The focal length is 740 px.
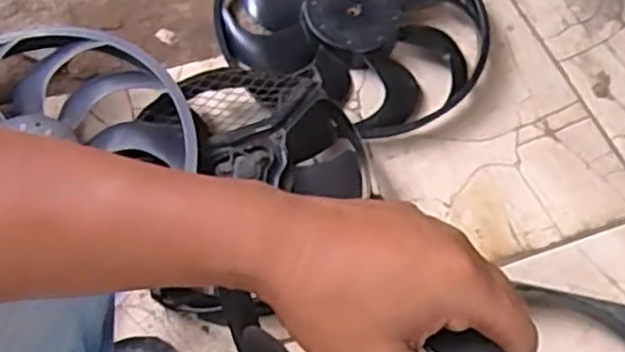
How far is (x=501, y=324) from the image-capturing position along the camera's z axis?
1.012 feet

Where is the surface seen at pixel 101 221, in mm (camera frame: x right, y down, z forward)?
(-88, 19, 306)

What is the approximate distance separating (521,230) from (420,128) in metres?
0.181

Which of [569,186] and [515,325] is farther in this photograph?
[569,186]

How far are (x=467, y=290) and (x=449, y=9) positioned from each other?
0.835 meters

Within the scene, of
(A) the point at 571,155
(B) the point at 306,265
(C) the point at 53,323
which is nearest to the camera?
(B) the point at 306,265

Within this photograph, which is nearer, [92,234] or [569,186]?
[92,234]

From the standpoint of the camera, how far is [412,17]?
1051mm

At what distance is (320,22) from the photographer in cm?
101.4

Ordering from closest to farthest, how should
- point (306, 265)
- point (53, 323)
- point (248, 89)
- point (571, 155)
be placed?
point (306, 265), point (53, 323), point (248, 89), point (571, 155)

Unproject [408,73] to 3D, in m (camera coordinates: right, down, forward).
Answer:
(0.130, -0.139, 1.006)

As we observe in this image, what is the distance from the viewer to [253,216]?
308 millimetres

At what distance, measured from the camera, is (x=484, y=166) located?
982 millimetres

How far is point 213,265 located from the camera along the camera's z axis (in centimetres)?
30.7

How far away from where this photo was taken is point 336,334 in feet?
0.998

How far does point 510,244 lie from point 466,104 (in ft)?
0.667

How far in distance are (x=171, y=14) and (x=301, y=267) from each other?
795mm

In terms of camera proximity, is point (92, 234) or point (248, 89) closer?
point (92, 234)

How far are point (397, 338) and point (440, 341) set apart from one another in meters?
0.022

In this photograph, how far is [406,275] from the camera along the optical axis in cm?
30.1

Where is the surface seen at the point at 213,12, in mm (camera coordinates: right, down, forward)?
(-141, -232, 1032)

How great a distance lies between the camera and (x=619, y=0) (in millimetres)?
1148

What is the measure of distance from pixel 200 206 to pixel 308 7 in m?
0.762
